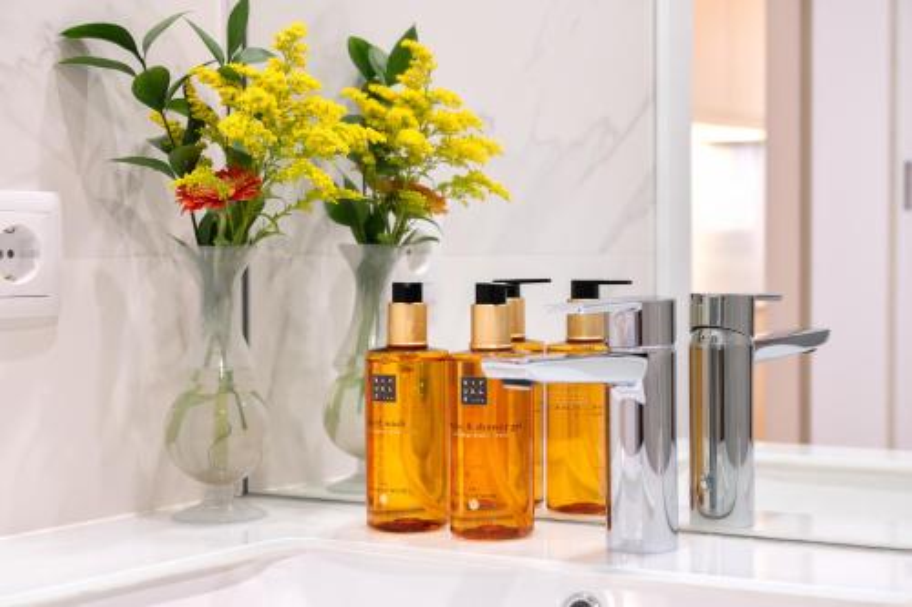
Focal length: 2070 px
Width-wise, the tall amber bottle seen at (489, 432) comes in at 0.06 metres.
The chrome faucet seen at (626, 414) has a depth from the camera of 1.45 metres.
From one end to the other, the tall amber bottle seen at (489, 432) is roughly 0.18 metres.
For the clear glass vase seen at (219, 392), the width is 0.06 metres.
Going by longest dimension, the larger of the faucet spout seen at (570, 369) and the clear glass vase seen at (219, 392) is the clear glass vase.
